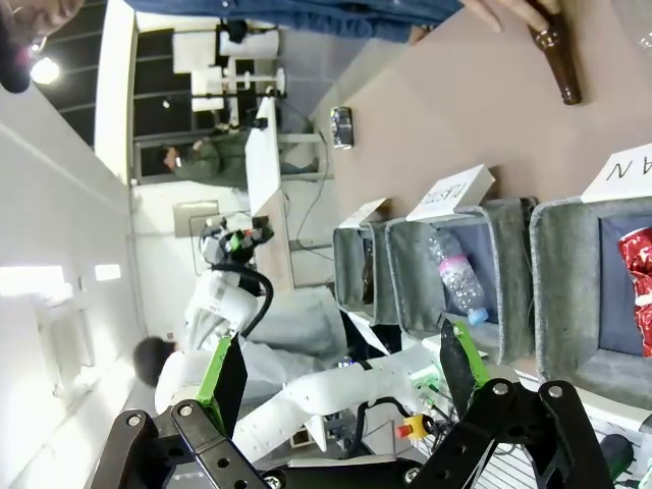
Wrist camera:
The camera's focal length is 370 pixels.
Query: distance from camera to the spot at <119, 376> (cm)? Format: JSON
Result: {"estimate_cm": 311.4}
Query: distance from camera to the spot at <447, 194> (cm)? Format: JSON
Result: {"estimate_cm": 49.2}
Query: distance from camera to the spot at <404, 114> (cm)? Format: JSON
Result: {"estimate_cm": 71.2}
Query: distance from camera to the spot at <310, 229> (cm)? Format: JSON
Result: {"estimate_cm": 200.8}
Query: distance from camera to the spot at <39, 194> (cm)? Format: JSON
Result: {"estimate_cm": 232.6}
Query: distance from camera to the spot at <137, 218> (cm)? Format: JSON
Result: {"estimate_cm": 435.2}
